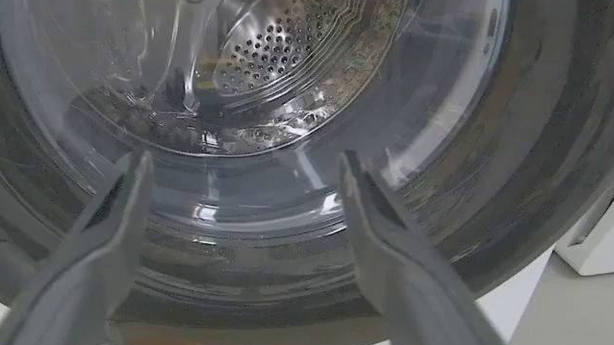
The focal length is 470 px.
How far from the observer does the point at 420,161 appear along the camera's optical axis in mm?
361

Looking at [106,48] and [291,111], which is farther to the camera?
[291,111]

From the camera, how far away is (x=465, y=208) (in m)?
0.348

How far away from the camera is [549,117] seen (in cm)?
31.1

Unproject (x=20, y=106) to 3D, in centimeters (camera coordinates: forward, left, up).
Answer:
(27.4, 18.1, 4.1)

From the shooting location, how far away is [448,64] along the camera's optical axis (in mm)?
344

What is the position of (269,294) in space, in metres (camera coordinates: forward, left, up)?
(0.363, 0.030, -0.093)

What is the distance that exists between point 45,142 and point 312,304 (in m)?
0.225

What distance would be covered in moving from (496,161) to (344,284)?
5.53 inches

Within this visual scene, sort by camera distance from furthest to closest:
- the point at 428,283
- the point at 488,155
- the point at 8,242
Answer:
the point at 488,155 > the point at 8,242 > the point at 428,283

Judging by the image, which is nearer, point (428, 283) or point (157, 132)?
point (428, 283)

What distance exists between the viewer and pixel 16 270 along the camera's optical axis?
295mm

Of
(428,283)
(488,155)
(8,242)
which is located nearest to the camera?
(428,283)

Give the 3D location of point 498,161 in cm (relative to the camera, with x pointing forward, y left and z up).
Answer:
(33.4, -12.8, 0.8)

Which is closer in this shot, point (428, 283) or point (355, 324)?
point (428, 283)

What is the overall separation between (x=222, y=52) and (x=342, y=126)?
11.4 cm

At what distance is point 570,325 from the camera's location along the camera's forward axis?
76.1 centimetres

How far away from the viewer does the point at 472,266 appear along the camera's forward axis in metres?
0.359

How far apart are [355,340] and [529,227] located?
15.4 cm

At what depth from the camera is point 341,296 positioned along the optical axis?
36.7 cm

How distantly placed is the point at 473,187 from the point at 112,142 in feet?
0.855

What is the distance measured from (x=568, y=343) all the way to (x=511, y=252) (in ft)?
1.579

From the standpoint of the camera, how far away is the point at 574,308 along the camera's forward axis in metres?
0.792
